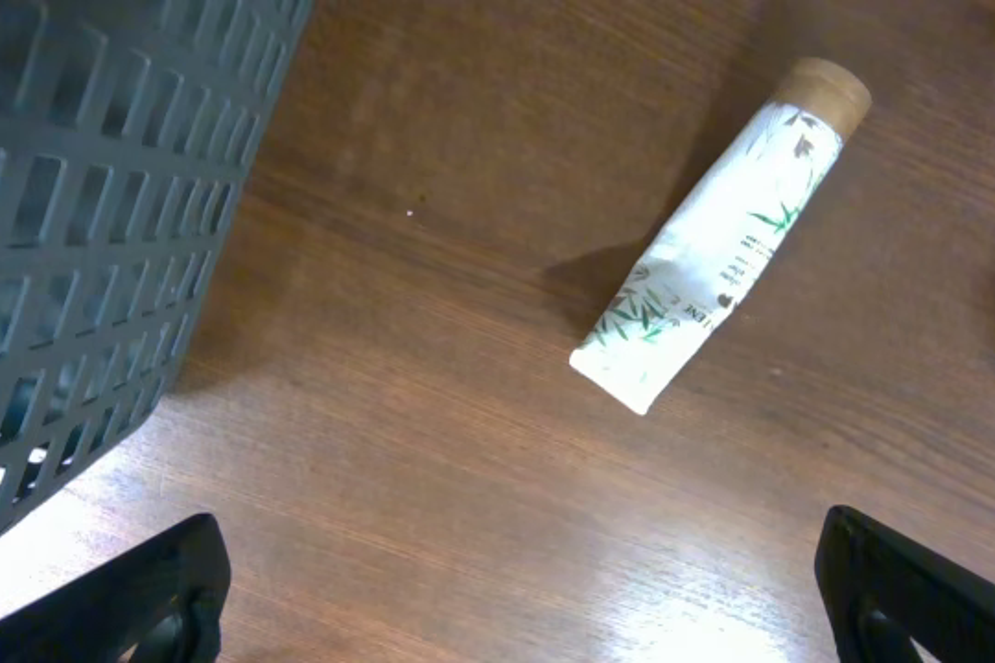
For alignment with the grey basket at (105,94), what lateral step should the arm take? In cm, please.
Left: 12.5 centimetres

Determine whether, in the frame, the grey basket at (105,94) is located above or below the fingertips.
Above

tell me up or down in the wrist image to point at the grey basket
Up

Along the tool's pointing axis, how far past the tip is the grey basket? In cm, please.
~11.9 centimetres

